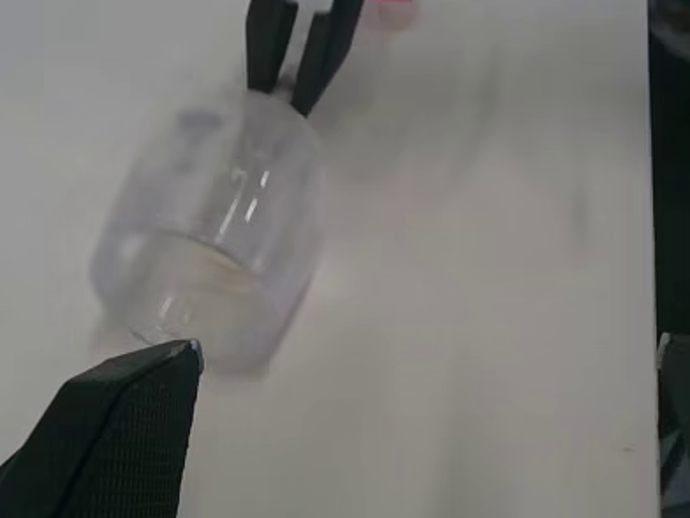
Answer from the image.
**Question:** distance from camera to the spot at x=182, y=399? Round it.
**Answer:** Roughly 9 centimeters.

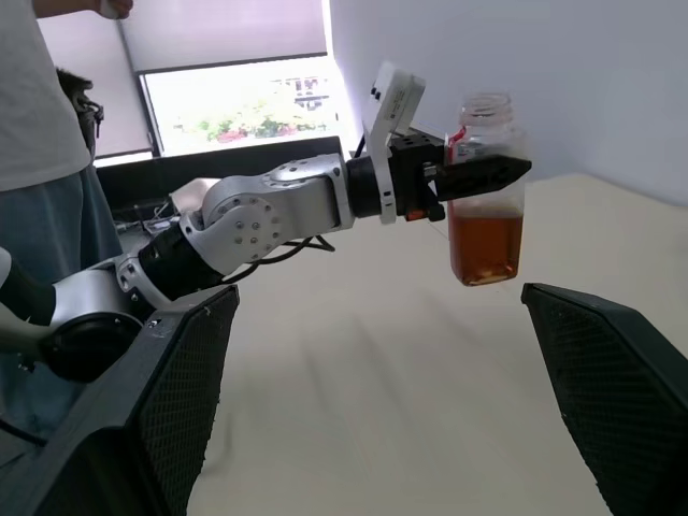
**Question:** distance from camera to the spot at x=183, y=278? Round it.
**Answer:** Roughly 32 centimeters.

